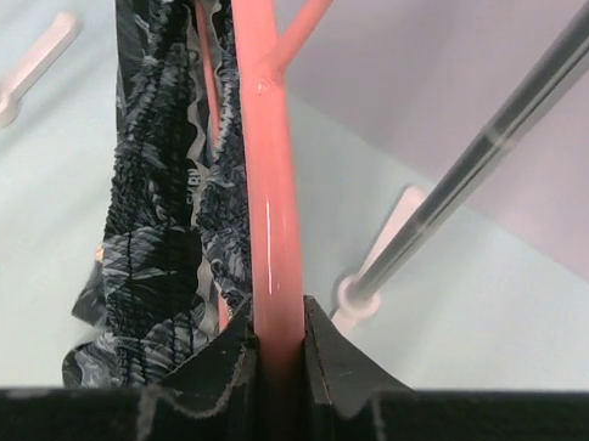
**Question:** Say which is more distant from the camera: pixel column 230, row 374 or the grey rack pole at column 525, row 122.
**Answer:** the grey rack pole at column 525, row 122

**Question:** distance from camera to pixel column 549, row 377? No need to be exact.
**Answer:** 59 centimetres

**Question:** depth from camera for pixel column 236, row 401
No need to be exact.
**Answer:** 7 centimetres

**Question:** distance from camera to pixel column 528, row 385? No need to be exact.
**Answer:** 59 centimetres

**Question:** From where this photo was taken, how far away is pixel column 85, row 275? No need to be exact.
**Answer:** 58 centimetres

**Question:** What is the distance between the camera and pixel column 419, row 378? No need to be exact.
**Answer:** 58 centimetres

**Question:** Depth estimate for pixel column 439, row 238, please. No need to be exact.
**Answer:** 66 centimetres

